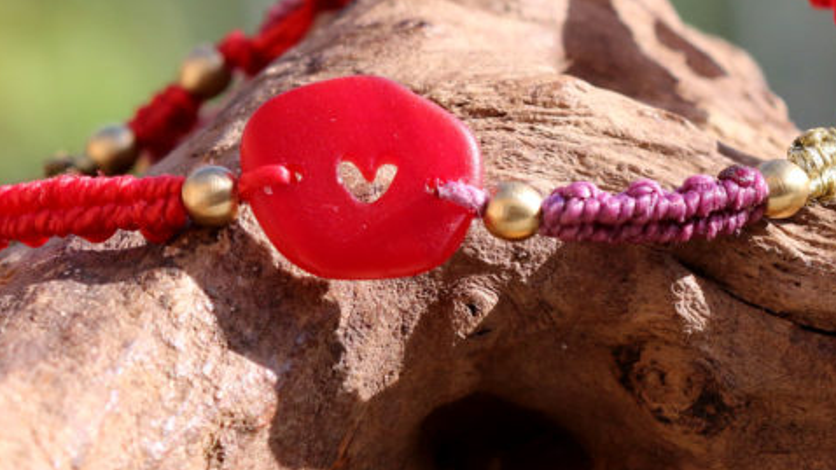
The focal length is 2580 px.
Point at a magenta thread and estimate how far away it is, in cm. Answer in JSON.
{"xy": [656, 208], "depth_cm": 15.7}
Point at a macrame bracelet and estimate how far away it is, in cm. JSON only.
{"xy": [425, 137], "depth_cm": 15.9}
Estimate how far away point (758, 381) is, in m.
0.159
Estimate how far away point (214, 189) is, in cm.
15.6
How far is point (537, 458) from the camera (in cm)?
16.9
